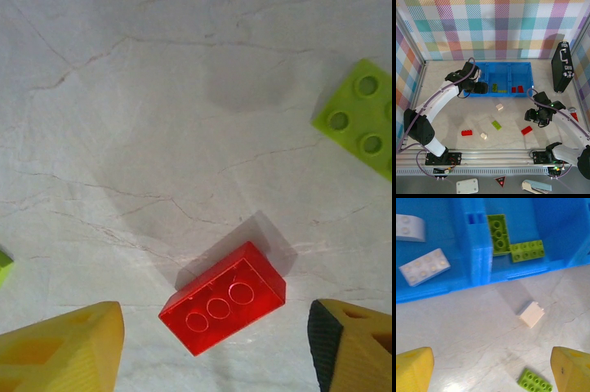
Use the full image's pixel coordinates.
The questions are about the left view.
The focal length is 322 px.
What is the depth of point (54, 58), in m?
0.174
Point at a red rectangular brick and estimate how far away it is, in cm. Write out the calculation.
Pixel: (223, 295)
Edges: (176, 336), (273, 267)
Span in the image = sqrt((273 - 176)^2 + (336 - 267)^2) = 119 px
Actual span ≈ 6.6 cm
Depth = focal length * actual span / span in the image = 322 * 6.6 / 119 = 17.9 cm
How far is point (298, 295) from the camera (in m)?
0.179
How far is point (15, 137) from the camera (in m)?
0.195
